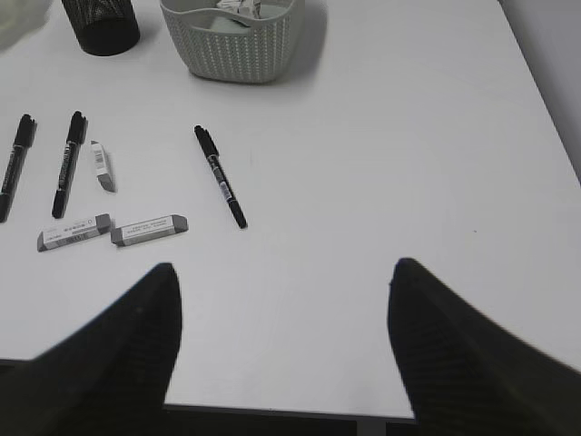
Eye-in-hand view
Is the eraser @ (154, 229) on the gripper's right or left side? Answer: left
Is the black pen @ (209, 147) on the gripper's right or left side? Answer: left
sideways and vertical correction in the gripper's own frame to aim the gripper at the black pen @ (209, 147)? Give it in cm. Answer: left by 7.4 / down by 6.6
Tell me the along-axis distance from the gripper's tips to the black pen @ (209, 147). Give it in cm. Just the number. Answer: 34.0
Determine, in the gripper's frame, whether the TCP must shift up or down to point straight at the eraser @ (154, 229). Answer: down
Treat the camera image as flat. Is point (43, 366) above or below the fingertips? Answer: below
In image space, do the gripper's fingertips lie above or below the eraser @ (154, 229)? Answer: below
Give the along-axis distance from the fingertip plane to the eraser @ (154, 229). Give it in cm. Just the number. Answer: 25.2
